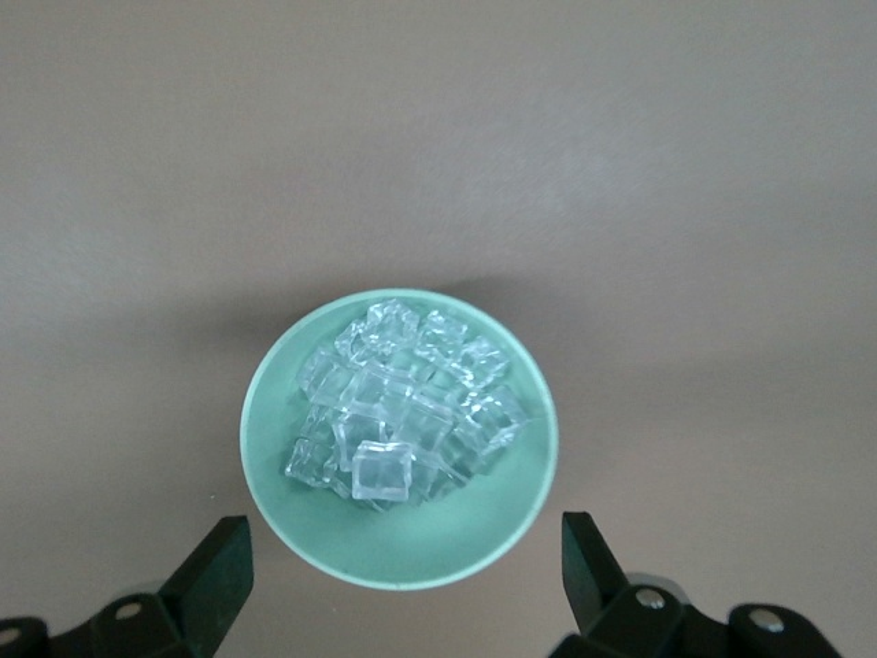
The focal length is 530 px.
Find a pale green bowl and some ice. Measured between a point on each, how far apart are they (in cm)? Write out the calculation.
Pale green bowl: at (430, 544), depth ≈ 25.0 cm
Ice: at (381, 465), depth ≈ 25.0 cm
Gap in the image plane ≈ 4.4 cm
Depth gap = 25.0 − 25.0 = 0.0 cm
Distance = √(gap in the image plane² + depth gap²) = √(4.4² + 0.0²) = 4.4 cm
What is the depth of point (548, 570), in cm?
29.2
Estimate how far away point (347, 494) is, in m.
0.26
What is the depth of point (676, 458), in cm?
28.1
